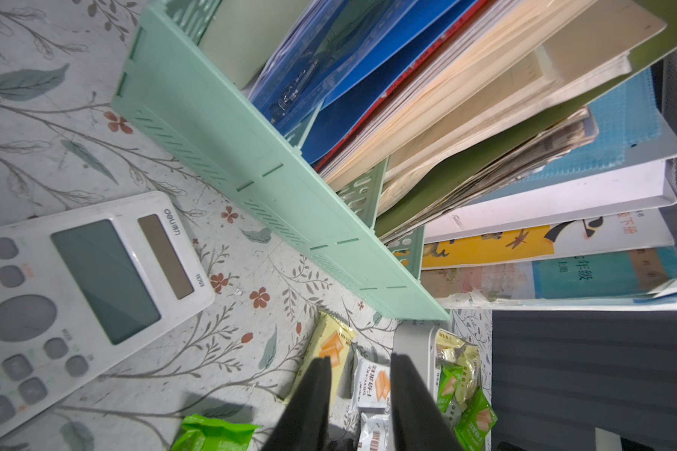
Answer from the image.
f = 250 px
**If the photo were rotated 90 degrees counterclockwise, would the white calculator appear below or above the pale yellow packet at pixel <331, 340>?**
below

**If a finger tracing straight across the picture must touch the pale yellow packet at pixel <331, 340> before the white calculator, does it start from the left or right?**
right

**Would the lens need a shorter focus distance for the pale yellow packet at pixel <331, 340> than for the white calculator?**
no

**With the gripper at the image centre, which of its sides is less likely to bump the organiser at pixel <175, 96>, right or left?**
right

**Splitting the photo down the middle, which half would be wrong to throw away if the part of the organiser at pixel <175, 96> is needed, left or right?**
left

